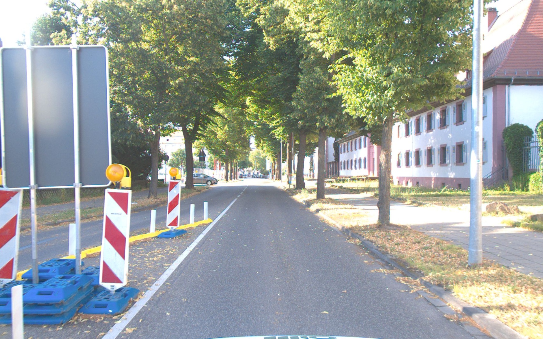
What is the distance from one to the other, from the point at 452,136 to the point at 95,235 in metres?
31.8

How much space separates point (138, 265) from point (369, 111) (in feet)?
22.8

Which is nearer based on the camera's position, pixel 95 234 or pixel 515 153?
pixel 95 234

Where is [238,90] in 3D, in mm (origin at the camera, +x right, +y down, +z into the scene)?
(-3177, -6160, 38732)

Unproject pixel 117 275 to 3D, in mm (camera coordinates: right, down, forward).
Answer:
(-1803, 1180, 5193)

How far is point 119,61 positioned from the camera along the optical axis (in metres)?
22.8

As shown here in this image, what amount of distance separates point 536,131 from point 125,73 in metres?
21.4

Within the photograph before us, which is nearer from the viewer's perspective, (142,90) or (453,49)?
(453,49)

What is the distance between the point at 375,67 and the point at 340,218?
16.4 ft

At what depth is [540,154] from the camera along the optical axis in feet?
80.8

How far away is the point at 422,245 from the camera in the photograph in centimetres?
875

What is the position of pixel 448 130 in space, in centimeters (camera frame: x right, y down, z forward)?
(1415, -281, 3735)

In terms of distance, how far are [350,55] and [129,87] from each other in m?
12.9

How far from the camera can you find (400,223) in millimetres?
12400

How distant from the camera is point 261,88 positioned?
39.6 m

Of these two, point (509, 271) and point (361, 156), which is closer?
point (509, 271)

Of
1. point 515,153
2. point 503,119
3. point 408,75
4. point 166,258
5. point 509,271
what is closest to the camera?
point 509,271

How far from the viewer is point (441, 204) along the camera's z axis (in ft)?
63.3

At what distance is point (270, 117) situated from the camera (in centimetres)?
4632

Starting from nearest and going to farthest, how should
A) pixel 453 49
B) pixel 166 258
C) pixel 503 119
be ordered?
pixel 166 258
pixel 453 49
pixel 503 119

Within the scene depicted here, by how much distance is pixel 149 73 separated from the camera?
20.7 metres

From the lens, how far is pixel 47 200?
64.3 ft

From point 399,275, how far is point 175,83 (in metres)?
16.7
